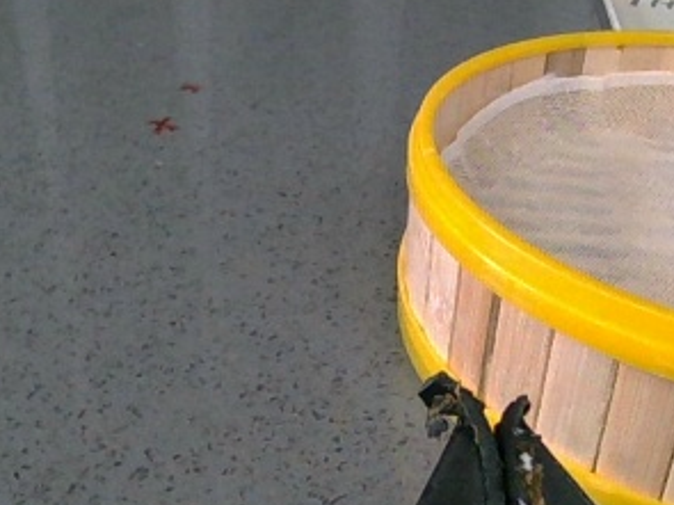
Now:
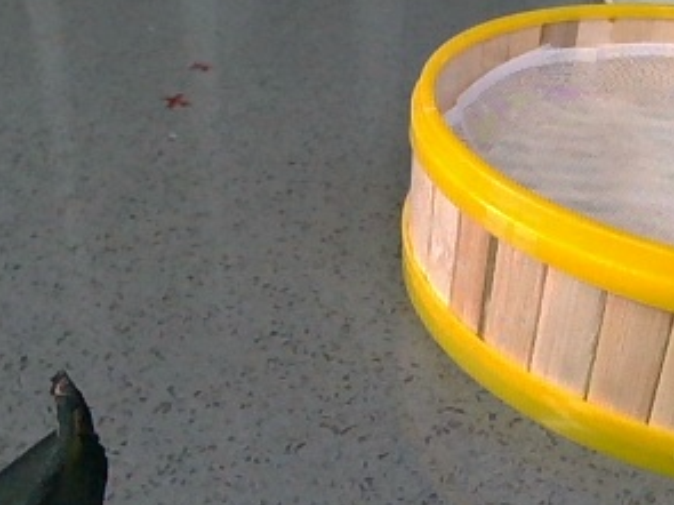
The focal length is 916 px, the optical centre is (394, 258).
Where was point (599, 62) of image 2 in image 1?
[606, 91]
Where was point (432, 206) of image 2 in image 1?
[430, 255]
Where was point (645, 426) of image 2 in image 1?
[658, 502]
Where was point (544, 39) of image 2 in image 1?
[549, 68]
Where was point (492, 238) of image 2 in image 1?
[494, 296]
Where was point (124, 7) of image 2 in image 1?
[113, 22]
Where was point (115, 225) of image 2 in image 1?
[95, 263]
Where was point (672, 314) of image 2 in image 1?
out of view
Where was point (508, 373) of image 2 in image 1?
hidden
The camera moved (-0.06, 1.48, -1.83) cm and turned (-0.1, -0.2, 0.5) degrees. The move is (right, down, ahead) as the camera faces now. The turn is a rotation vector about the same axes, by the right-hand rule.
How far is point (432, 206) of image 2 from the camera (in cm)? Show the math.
Match in image 1: (430, 255)
Lens distortion: small
Without the rotation = (430, 255) rotated by (0.1, 0.2, -0.5) degrees = (433, 253)
Shift in y = 253 − 206 = 47 px
Pixels from centre = 253 − 258 = -5 px
Depth = (focal length × move down − pixels from centre × move ahead) ÷ shift = (916 × 1.48 − (-5) × (-1.83)) ÷ 47 = (1355.68 − 9.15) ÷ 47 = 1346.53 ÷ 47 = 28.6 cm
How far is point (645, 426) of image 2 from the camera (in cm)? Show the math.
Match in image 1: (658, 502)
Lens distortion: small
Without the rotation = (658, 502) rotated by (0.1, 0.2, -0.5) degrees = (663, 498)
Shift in y = 498 − 426 = 72 px
Pixels from centre = 498 − 258 = 240 px
Depth = (focal length × move down − pixels from centre × move ahead) ÷ shift = (916 × 1.48 − 240 × (-1.83)) ÷ 72 = (1355.68 − (-439.2)) ÷ 72 = 1794.88 ÷ 72 = 24.9 cm
